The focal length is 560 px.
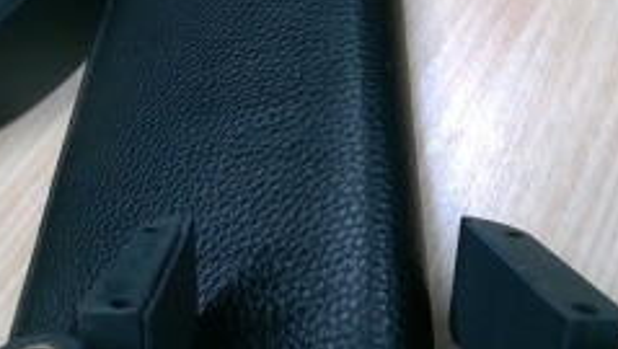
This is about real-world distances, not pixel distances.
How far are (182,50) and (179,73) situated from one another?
0.011 m

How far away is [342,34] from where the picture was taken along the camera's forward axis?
135 mm

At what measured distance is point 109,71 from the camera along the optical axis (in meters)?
0.168

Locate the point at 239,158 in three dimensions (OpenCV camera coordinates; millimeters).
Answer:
(-15, -3, 121)

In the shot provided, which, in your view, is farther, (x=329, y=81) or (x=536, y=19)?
(x=536, y=19)

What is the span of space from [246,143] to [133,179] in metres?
0.031

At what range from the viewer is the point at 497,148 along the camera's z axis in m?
0.130

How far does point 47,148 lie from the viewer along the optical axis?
0.597ft

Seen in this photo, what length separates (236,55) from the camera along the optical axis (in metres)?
0.149

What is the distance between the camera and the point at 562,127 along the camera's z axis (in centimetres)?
12.8

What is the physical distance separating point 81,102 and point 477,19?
0.372 ft

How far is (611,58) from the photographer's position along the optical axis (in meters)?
0.135

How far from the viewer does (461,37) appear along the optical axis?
0.153 metres

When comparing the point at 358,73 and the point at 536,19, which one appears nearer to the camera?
the point at 358,73

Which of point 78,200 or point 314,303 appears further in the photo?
point 78,200

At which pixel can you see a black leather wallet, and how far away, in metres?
[241,177], 0.116 metres

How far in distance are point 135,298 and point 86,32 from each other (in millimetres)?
158

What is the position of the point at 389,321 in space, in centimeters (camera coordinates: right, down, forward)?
(1.2, 2.3, 8.7)
